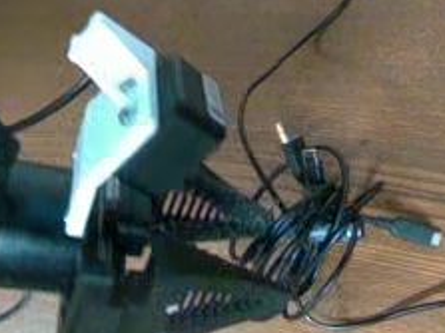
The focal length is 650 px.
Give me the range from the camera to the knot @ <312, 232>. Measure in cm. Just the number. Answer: 38.1
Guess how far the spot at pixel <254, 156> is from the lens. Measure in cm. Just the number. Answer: 45.5
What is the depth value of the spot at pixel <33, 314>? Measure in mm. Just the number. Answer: 530
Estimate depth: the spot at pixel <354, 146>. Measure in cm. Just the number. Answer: 41.7
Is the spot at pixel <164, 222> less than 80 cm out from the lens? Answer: yes
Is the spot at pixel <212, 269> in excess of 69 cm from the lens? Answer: no
